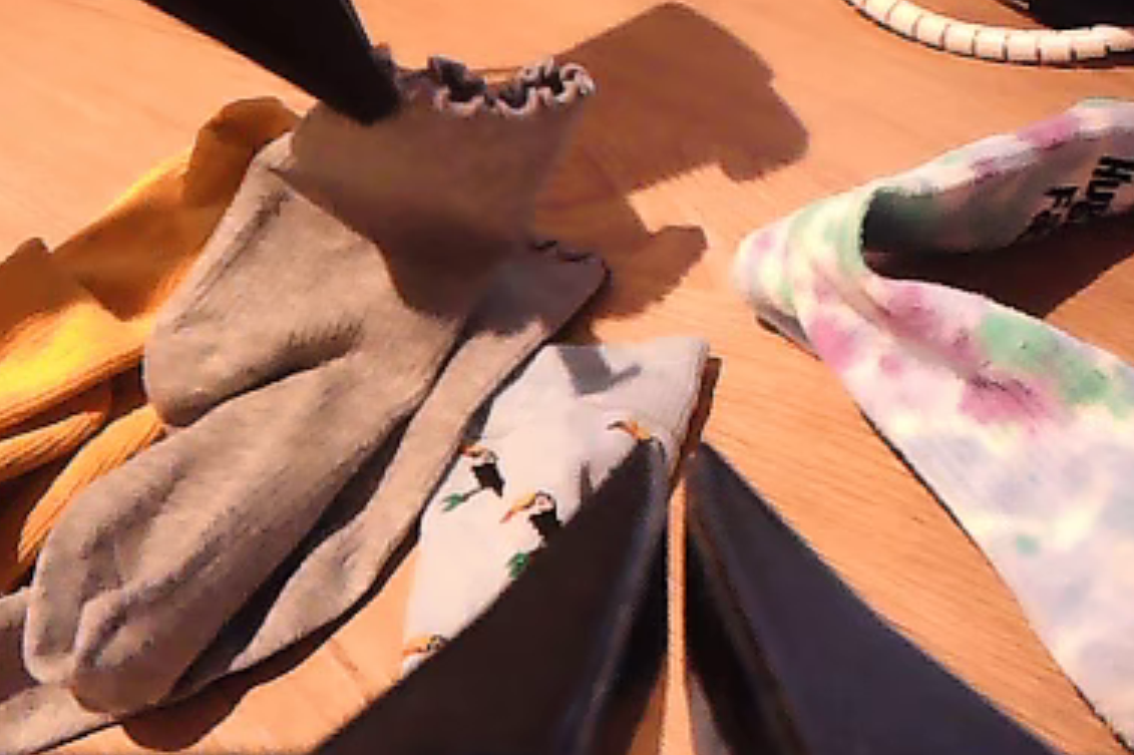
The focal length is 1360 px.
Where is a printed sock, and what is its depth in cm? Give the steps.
Position in the image: (567, 419)
Endpoints: (415, 557), (694, 341)
Size in pixels = √((694 − 415)² + (557 − 341)²) = 353 px
Real size ≈ 9.8 cm
Depth = focal length × real size / size in pixels = 1360 × 9.8 / 353 = 37.8 cm
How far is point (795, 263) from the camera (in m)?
0.366
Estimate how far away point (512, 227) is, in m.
0.416
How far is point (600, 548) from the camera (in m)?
0.106
